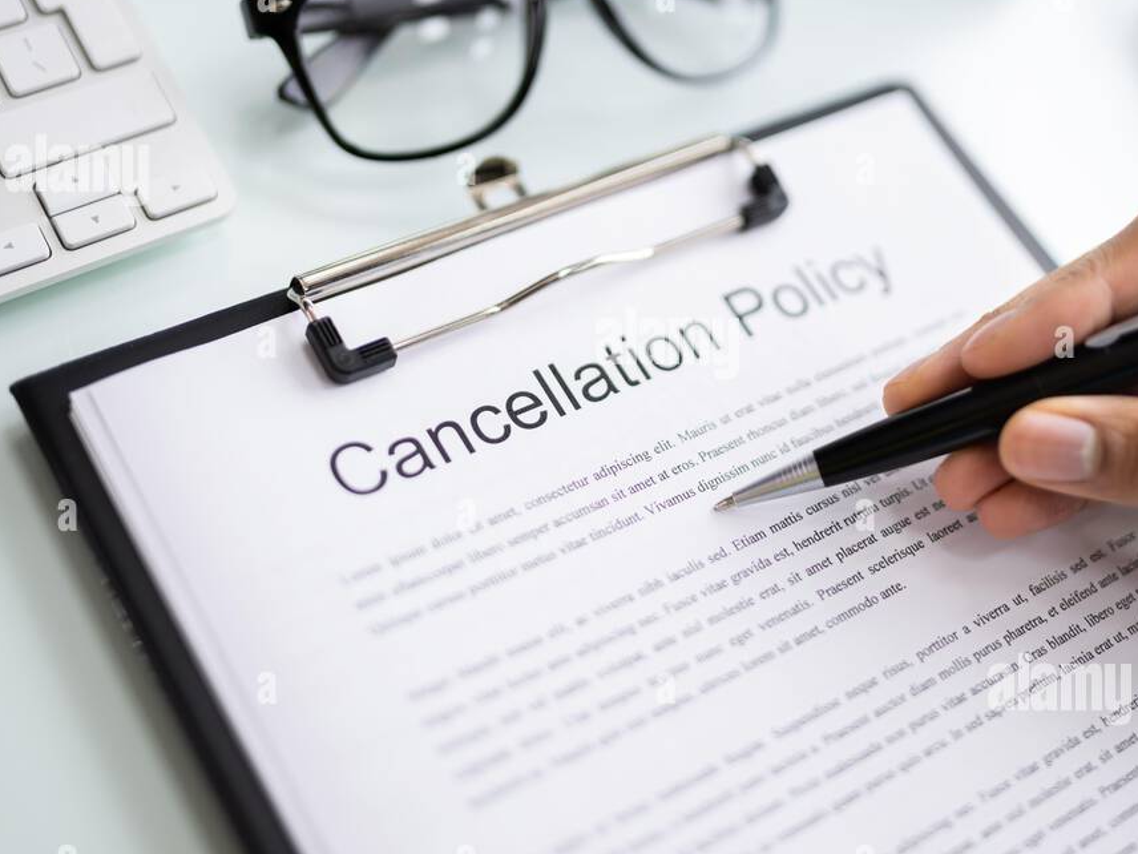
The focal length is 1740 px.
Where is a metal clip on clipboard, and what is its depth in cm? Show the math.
Pixel: (501, 224)
Opposite edges: (309, 317), (769, 165)
Span in pixels = √((769 - 309)² + (317 - 165)²) = 484 px
Actual span ≈ 10.7 cm
Distance = focal length × actual span / span in pixels = 1740 × 10.7 / 484 = 38.5 cm
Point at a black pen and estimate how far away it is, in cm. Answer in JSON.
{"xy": [1069, 375], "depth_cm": 36.0}
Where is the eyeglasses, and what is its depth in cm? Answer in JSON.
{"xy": [492, 19], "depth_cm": 44.9}
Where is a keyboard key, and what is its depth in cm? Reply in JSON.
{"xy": [75, 121], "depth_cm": 38.5}
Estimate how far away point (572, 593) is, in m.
0.345
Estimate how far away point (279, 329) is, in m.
0.366
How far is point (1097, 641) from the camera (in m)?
0.365
